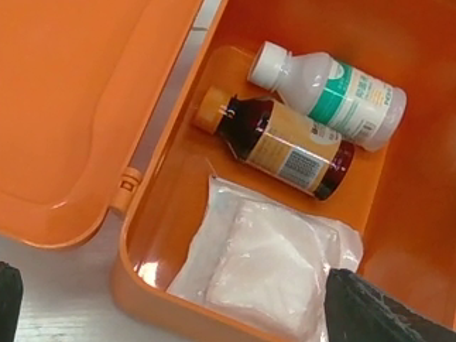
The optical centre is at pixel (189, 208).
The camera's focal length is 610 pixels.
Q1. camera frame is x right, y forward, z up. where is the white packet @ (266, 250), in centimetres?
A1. 4.7, 37.6, -2.6

